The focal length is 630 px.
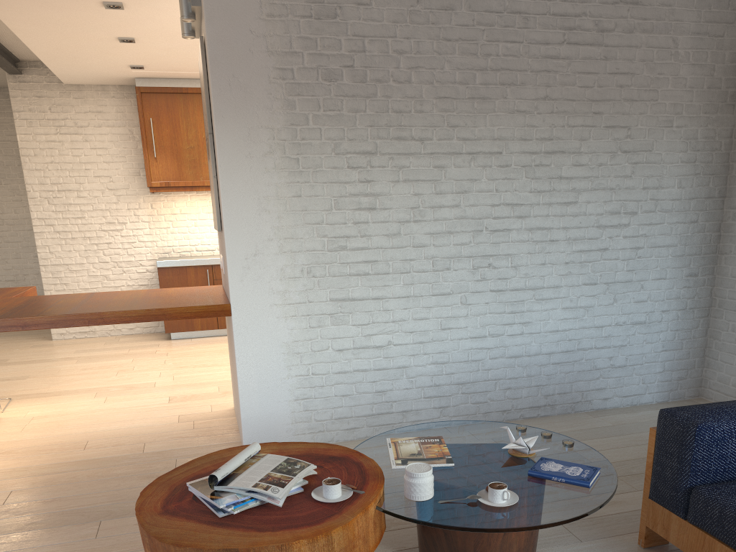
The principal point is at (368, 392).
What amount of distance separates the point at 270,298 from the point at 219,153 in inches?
32.1

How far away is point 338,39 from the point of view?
3347 millimetres

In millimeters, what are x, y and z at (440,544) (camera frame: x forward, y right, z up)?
(2484, 286, -601)

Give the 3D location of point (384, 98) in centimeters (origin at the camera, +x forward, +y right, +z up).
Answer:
(348, 9, 164)

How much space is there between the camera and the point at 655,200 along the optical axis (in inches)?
161

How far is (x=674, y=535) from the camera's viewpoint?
245cm

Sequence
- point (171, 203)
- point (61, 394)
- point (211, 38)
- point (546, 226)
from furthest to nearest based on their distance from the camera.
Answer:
point (171, 203), point (61, 394), point (546, 226), point (211, 38)

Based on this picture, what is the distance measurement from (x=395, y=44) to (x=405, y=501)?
2.58 m

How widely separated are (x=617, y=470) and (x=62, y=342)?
6.43 m

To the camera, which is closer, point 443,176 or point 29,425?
point 443,176

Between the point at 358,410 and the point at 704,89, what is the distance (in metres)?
2.99

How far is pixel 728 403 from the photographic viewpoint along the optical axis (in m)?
2.45

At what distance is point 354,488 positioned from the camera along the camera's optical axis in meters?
2.24

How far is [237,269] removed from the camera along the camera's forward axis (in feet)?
11.6

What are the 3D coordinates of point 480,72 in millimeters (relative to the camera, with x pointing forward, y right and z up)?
(3583, 643, 1829)

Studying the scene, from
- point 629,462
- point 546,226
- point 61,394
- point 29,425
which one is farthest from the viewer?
point 61,394

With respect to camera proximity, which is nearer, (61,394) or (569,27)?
(569,27)

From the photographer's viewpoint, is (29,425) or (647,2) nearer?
(647,2)

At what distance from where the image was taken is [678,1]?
3.78 m

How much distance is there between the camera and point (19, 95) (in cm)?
677

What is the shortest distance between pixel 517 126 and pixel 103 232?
5390 millimetres

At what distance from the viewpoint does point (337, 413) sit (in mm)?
3913

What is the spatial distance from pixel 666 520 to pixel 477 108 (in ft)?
8.21
